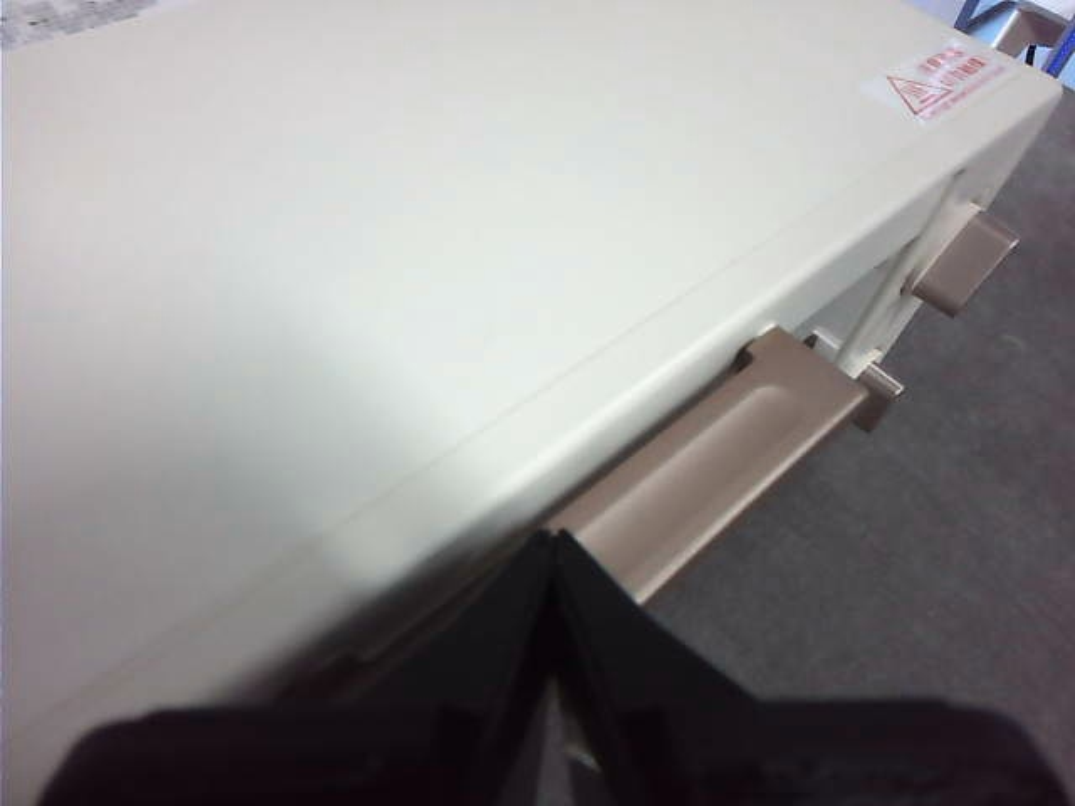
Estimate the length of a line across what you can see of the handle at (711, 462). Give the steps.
Real span ≈ 2.3 cm
Edge pixels: (674, 421), (750, 504)
Apparent span = √((750 − 674)² + (504 − 421)²) = 113 px
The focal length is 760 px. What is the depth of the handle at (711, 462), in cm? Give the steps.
Distance = focal length × real span ÷ apparent span = 760 × 2.3 ÷ 113 = 15.5 cm
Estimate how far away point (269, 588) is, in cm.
11.6
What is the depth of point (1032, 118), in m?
0.224
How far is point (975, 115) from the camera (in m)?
0.211
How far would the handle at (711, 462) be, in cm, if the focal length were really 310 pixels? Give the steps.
Distance = focal length × real span ÷ apparent span = 310 × 2.3 ÷ 113 = 6.3 cm
